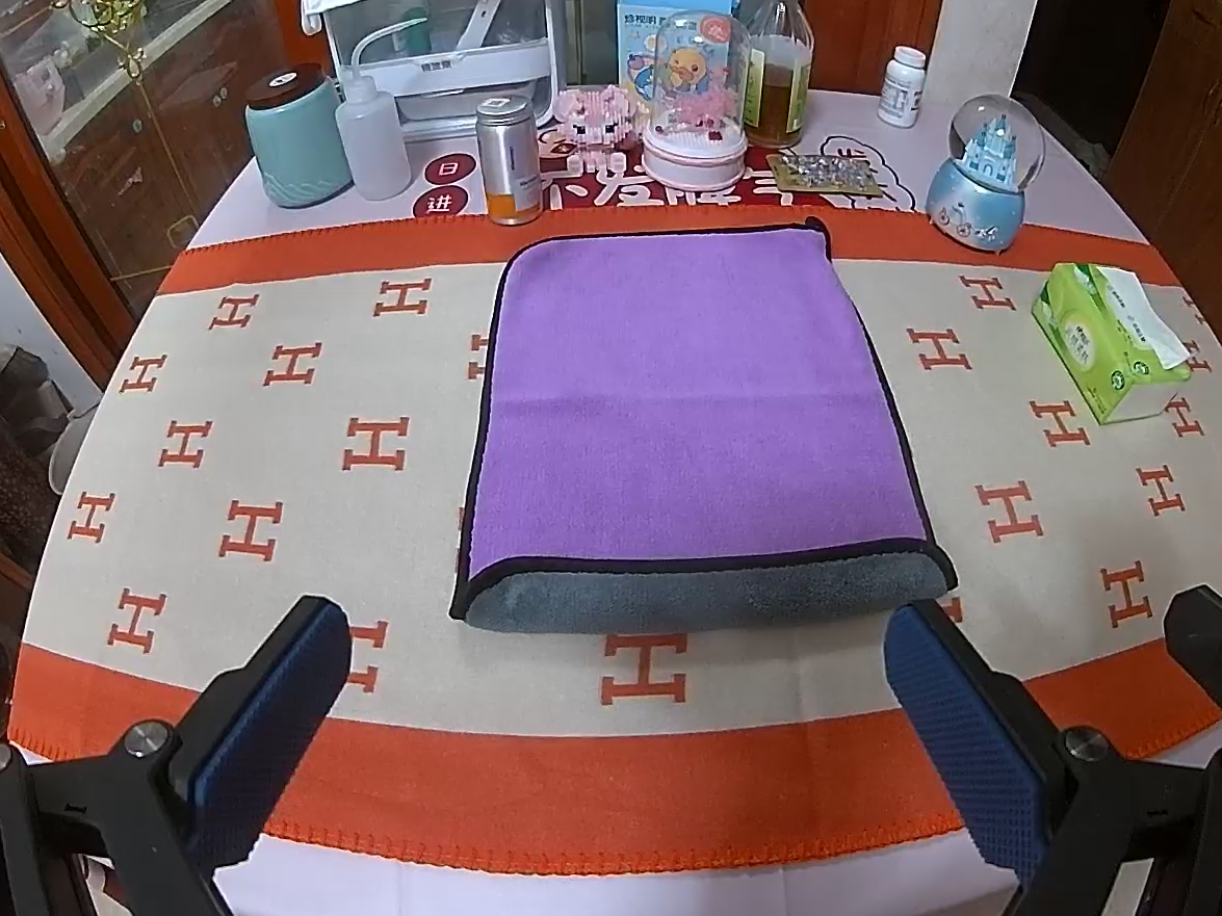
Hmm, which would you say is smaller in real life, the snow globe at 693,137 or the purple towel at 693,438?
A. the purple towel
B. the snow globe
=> B
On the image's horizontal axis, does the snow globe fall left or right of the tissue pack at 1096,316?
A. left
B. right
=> A
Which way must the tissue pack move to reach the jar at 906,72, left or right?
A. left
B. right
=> A
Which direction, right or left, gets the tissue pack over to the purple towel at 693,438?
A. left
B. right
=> A
